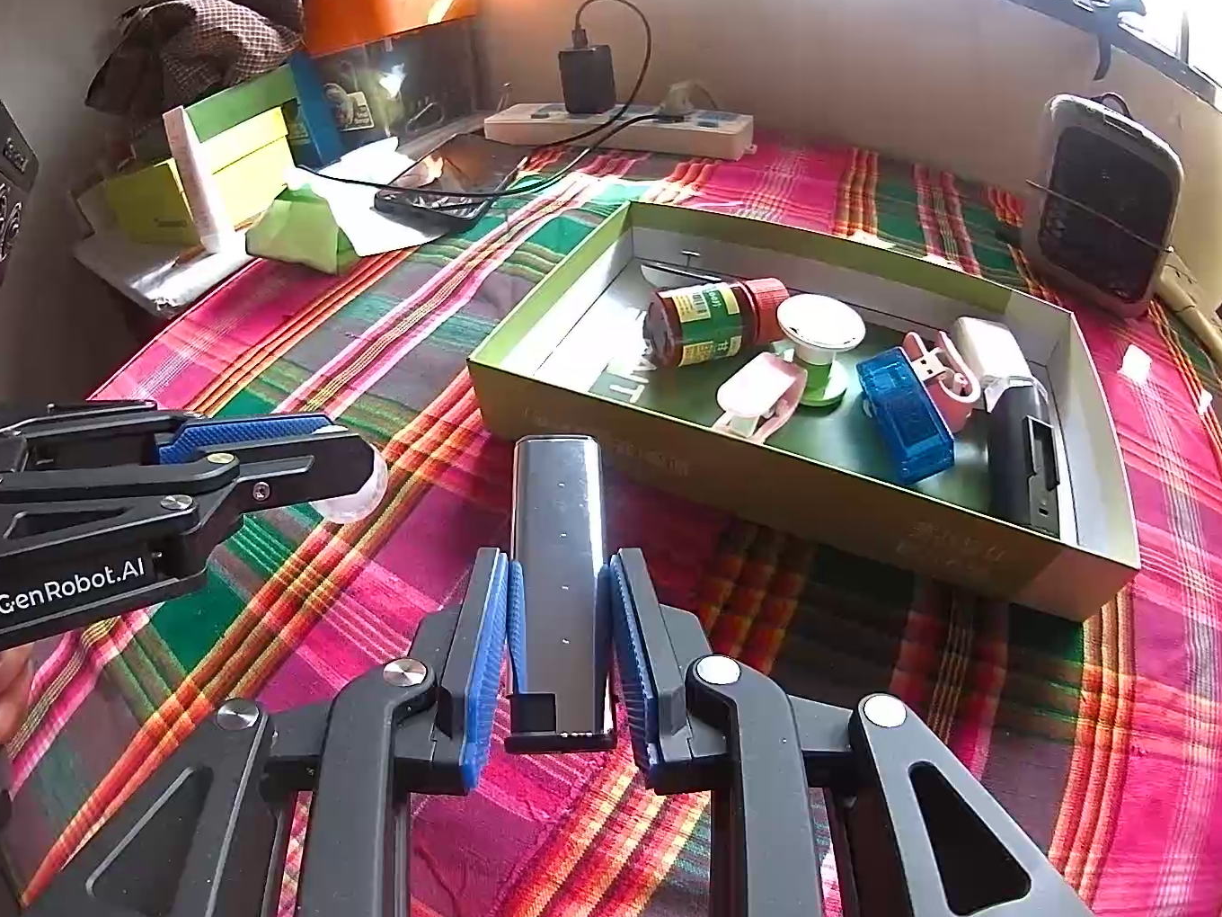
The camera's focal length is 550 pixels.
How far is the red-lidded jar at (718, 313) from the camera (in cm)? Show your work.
True size: about 3.0 cm
Opposite edges: (713, 283), (726, 358)
Size in pixels = sqrt((726 - 713)^2 + (358 - 283)^2) = 76 px
Depth = focal length * true size / size in pixels = 550 * 3.0 / 76 = 21.7 cm
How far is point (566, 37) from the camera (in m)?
0.527
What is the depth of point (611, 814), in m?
0.114
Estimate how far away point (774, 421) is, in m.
0.187
